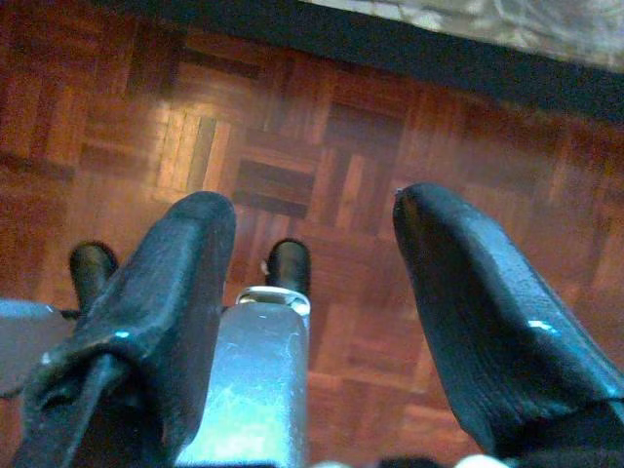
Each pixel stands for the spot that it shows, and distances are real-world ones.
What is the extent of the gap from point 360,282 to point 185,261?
2.112ft

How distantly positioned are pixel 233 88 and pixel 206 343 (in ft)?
2.092

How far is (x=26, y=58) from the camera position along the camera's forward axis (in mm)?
625

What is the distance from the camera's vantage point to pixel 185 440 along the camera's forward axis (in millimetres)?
67

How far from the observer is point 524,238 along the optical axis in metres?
0.708

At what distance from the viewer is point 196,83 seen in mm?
643

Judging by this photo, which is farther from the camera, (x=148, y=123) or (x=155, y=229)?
(x=148, y=123)

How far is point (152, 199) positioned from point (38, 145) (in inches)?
7.84

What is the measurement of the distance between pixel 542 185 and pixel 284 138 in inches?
18.46

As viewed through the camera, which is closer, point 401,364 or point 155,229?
point 155,229

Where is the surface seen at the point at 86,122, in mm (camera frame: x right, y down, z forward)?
(-362, -174, 638)

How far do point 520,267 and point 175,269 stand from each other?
2.19 inches

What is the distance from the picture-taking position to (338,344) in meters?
0.700

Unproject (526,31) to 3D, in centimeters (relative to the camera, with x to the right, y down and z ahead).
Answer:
(28.1, -25.1, 49.4)

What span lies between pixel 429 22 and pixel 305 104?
229 mm

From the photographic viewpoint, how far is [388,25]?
1.785ft

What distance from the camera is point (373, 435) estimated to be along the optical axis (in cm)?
72.0

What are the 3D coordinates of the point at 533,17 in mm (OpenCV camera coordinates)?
(279, -260, 477)

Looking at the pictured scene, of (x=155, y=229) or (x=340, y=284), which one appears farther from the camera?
(x=340, y=284)

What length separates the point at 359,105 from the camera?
0.661 m

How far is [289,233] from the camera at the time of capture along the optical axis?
67.9 centimetres
